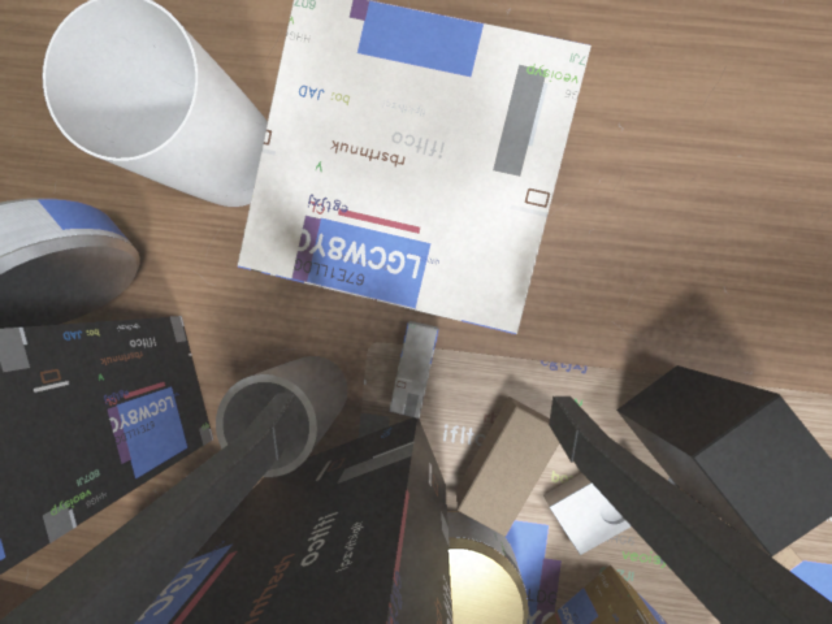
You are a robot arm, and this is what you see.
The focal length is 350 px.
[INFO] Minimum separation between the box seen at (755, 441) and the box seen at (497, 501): 4 centimeters
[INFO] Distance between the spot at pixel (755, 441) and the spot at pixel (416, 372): 17 centimeters
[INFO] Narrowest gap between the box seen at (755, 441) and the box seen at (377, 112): 9 centimeters
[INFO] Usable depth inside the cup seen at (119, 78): 8 centimeters
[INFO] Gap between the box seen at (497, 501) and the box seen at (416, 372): 5 centimeters
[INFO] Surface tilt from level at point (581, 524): 0°
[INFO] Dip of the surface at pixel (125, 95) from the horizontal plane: 89°
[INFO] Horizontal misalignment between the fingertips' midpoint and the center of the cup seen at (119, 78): 20 centimeters
